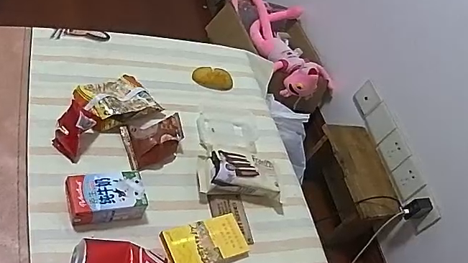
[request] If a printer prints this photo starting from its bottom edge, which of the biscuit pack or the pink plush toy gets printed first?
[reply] the biscuit pack
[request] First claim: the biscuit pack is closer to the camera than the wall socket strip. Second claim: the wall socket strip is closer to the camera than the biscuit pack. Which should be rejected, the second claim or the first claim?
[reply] the second claim
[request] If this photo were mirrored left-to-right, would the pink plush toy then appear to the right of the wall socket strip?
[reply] yes
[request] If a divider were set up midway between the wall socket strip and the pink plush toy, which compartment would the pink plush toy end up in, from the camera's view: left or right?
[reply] left
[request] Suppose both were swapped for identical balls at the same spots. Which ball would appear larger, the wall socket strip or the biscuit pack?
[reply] the biscuit pack
